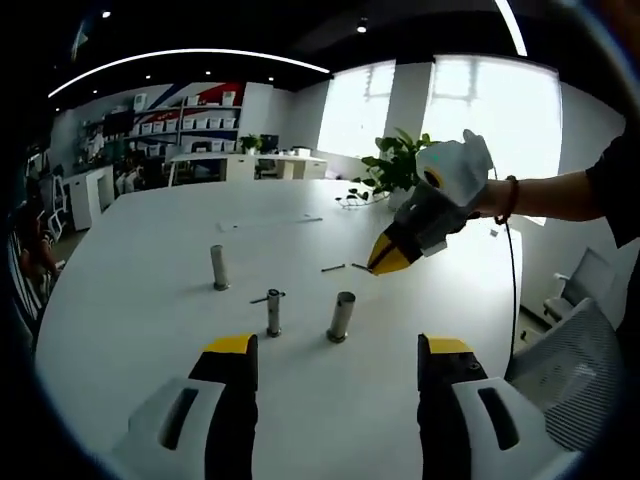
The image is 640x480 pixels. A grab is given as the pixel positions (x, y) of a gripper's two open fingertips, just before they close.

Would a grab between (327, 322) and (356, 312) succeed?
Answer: Yes

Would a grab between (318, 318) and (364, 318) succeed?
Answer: Yes

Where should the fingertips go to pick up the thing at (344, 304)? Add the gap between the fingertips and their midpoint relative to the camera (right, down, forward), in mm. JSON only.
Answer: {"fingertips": [[323, 312], [359, 321]], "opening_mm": 41, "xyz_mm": [10, 83, 229]}

